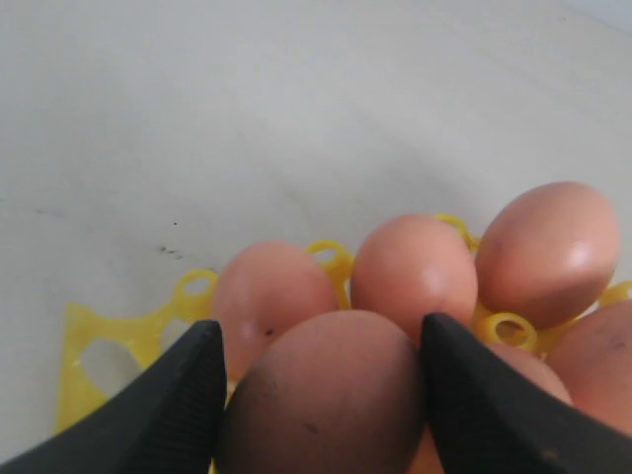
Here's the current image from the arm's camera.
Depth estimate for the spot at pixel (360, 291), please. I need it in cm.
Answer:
It's roughly 15.8 centimeters from the lens.
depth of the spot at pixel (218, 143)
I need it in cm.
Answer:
I'd estimate 29.3 centimeters.
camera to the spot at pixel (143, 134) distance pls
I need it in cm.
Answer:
About 30.1 centimeters.
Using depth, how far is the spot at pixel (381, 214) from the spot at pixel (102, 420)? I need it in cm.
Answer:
Straight line: 19.1 centimeters.
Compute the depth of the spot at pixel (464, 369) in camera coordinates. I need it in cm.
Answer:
About 9.5 centimeters.
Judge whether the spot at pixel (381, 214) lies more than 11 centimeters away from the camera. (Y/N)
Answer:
Y
